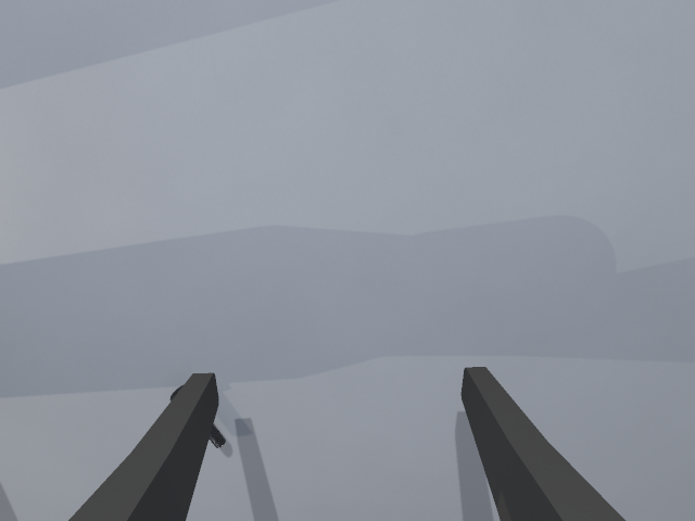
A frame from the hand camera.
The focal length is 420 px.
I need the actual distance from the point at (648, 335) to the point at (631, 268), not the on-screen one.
2.7 centimeters

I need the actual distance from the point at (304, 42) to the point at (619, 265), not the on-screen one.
11.0 centimeters

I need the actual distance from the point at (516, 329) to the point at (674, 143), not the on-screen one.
6.7 centimeters

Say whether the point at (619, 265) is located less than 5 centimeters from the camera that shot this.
No

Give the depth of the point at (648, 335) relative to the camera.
13.8 centimeters

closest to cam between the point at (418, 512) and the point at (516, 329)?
The point at (516, 329)

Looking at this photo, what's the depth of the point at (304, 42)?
10.3 centimeters

